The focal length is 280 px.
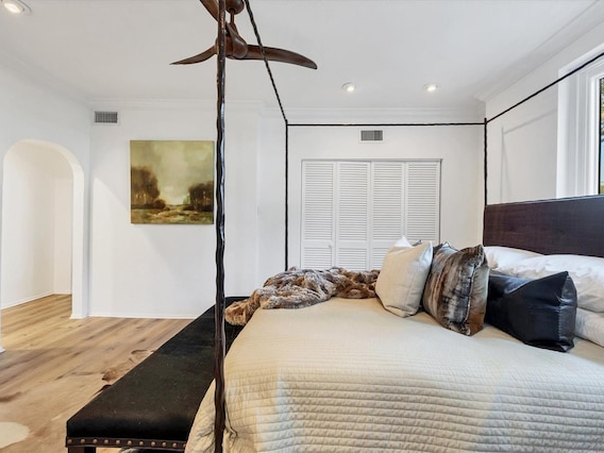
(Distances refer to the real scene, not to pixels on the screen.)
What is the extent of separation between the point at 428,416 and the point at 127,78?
12.4ft

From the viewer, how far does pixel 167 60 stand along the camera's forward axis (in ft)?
8.66

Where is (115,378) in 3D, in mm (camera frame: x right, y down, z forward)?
(-1422, 1160, 2197)

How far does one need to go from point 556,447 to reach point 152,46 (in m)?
3.45

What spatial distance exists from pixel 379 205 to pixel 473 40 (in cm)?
190

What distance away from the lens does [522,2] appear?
5.83 ft

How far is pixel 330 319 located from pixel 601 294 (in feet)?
3.85

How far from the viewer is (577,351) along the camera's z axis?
1065mm

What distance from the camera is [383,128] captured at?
3592 mm

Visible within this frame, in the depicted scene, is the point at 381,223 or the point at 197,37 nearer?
the point at 197,37

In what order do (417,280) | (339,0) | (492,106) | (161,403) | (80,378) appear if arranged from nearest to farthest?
1. (161,403)
2. (417,280)
3. (339,0)
4. (80,378)
5. (492,106)

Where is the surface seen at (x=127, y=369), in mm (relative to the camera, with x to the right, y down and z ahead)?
(-1401, 1151, 2305)

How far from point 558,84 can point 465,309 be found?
224 cm

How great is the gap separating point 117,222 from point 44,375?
1859 millimetres

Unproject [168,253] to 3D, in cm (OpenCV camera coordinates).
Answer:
(-169, 34, 362)

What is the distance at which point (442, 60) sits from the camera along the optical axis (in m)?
2.45

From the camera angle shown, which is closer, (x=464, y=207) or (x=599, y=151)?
(x=599, y=151)

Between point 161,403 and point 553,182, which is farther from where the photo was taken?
point 553,182

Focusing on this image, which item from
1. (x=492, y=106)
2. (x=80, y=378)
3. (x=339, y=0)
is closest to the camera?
(x=339, y=0)

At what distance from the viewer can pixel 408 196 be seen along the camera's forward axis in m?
3.57

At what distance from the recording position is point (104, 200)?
144 inches

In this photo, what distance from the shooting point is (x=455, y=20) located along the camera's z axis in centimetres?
196

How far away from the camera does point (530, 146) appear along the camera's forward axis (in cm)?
253
